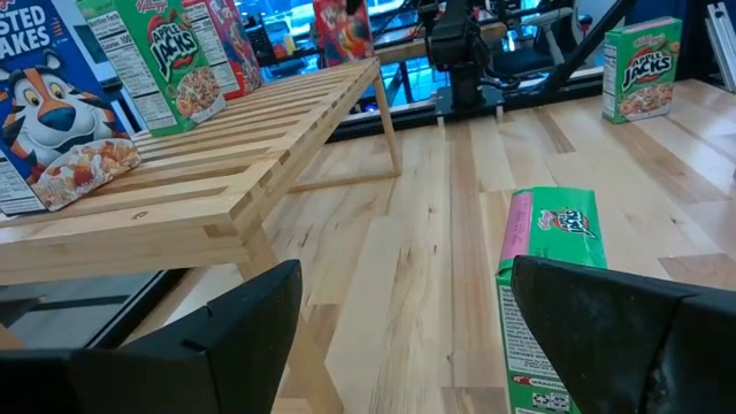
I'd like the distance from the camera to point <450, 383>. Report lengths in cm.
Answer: Approximately 25.2 cm.
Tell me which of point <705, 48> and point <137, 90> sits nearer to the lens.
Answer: Point <137, 90>.
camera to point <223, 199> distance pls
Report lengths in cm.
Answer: Approximately 17.8 cm.
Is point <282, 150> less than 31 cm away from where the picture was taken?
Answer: Yes.
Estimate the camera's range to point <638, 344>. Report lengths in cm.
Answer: Approximately 6.1 cm.
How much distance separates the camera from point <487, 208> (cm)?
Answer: Approximately 43.2 cm.
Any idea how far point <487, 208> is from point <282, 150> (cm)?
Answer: Approximately 28.2 cm.
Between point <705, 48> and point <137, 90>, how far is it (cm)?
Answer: Approximately 81.8 cm.
